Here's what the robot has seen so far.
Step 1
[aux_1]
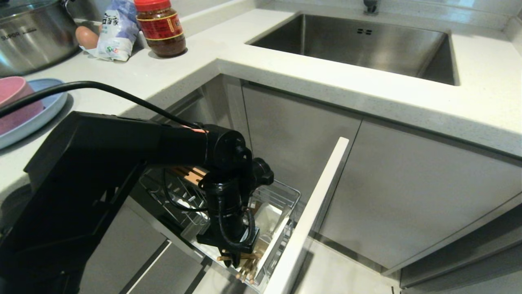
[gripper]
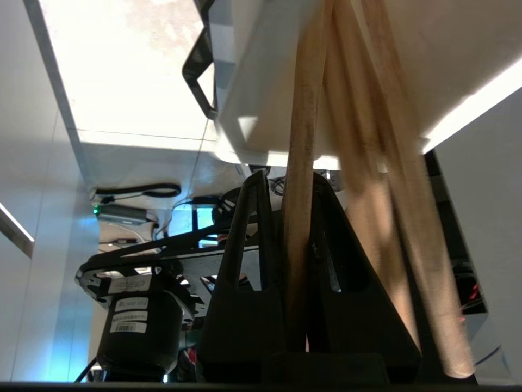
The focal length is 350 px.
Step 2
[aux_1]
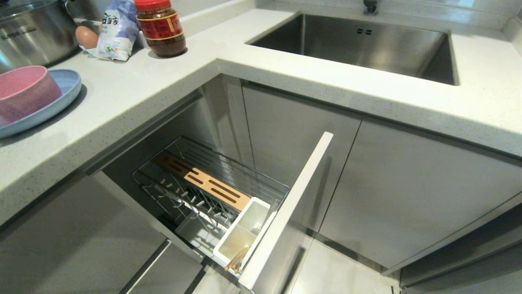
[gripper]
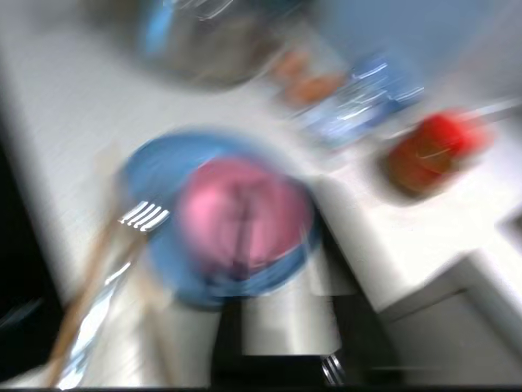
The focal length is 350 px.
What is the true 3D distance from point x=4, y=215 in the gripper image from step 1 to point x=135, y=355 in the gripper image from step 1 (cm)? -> 34.3
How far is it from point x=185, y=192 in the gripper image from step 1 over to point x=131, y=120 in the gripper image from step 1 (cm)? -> 43.6
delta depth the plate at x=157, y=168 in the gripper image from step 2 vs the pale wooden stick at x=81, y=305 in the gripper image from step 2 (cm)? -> 6.5
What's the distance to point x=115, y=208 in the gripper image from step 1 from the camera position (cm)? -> 136.4
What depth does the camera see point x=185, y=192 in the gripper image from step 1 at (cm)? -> 137.2
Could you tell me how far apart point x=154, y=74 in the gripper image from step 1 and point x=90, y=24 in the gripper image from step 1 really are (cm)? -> 17.8
